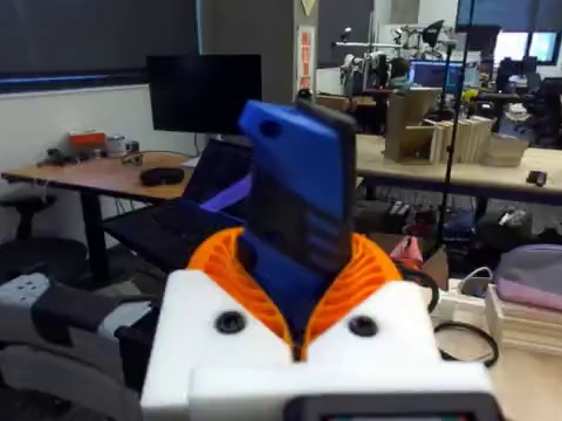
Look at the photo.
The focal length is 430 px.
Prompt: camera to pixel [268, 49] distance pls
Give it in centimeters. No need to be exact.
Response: 266cm

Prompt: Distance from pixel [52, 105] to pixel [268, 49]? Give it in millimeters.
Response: 1338mm

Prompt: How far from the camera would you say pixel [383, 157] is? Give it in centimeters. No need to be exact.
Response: 211cm

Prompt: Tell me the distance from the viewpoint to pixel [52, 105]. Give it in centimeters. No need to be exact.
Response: 186cm

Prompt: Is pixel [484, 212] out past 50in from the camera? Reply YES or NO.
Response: YES

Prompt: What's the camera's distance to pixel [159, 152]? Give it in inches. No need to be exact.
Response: 78in

